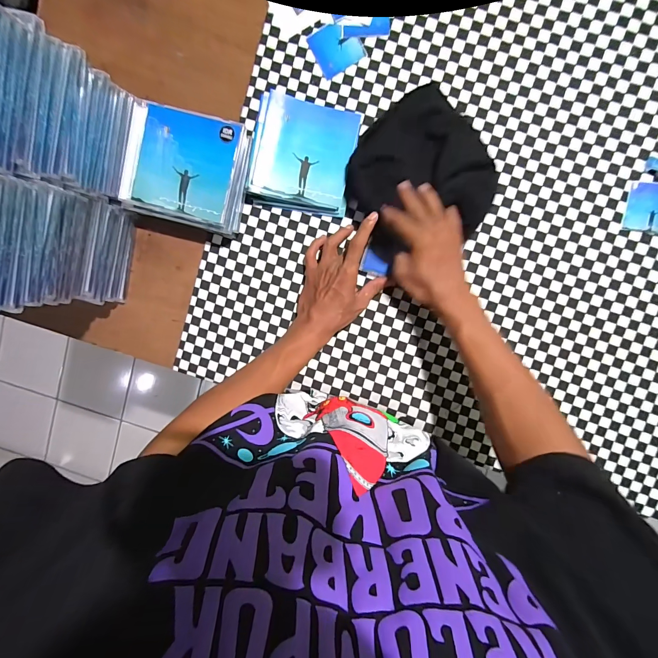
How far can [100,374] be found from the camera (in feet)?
5.470

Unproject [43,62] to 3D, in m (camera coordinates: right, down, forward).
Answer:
(-0.263, -0.245, 0.299)

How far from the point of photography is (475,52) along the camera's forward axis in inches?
16.83

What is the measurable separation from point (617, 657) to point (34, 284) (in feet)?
1.725

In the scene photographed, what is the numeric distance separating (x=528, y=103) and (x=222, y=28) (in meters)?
0.424

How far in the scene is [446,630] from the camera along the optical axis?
140 millimetres

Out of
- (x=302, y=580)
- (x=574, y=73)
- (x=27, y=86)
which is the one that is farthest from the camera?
(x=574, y=73)

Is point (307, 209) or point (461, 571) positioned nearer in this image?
point (461, 571)

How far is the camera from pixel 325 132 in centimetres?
43.3

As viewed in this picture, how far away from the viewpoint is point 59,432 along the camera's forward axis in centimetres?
157.8

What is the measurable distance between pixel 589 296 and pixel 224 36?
612 mm

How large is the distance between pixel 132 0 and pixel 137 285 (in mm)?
388

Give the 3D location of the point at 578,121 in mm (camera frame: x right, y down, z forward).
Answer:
(328, -273, 427)

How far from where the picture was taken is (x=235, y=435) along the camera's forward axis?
27.8 cm

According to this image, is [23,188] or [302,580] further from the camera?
[23,188]

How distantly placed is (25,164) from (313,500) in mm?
396

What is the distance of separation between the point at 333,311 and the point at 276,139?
24.2 cm

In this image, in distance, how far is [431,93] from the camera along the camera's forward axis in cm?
42.5

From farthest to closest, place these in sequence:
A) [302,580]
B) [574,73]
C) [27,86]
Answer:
[574,73], [27,86], [302,580]

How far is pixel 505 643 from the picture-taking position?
0.139 m

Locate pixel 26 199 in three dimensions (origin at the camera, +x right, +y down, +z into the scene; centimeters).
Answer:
(-29.2, -12.5, 31.4)

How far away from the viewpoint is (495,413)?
33.9cm
